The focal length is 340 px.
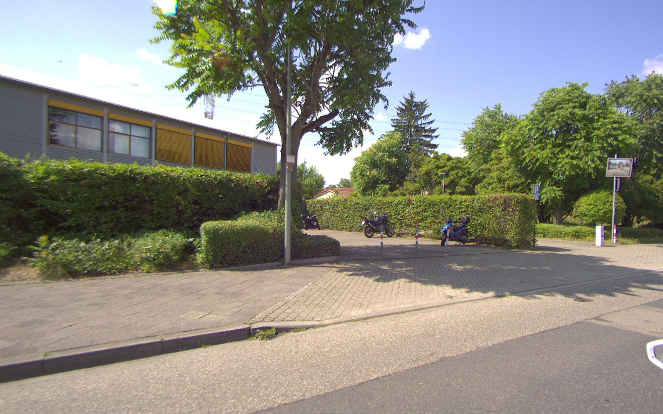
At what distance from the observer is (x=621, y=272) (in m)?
8.87

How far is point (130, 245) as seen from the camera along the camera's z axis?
297 inches

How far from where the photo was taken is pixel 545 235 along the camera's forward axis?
800 inches

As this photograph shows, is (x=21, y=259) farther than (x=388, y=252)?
No

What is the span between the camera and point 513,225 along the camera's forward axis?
1377cm

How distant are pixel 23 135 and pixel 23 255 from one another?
1318 cm

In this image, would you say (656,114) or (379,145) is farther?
(379,145)

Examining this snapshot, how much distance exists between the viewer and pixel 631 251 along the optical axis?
43.8 ft

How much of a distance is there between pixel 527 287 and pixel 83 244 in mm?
9403

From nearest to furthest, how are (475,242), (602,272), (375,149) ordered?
(602,272), (475,242), (375,149)

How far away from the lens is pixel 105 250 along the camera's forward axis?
24.0ft

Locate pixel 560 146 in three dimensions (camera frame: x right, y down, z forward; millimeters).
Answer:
(13654, -3646, 20501)

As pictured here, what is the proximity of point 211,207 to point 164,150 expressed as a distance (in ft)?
49.6

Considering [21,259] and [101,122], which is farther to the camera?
[101,122]

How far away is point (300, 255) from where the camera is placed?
8861mm

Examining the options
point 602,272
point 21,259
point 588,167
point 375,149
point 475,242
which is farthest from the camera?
point 375,149

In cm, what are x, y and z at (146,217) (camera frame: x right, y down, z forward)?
(-484, 20, 880)

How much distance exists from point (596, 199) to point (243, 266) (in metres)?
19.8

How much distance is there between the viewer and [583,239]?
17.1 m

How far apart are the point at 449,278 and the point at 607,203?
1637 centimetres

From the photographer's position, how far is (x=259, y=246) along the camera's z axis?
27.4ft

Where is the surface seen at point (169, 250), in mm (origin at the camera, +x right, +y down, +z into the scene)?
(-3698, 886, 7613)

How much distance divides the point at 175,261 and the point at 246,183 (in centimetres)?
316
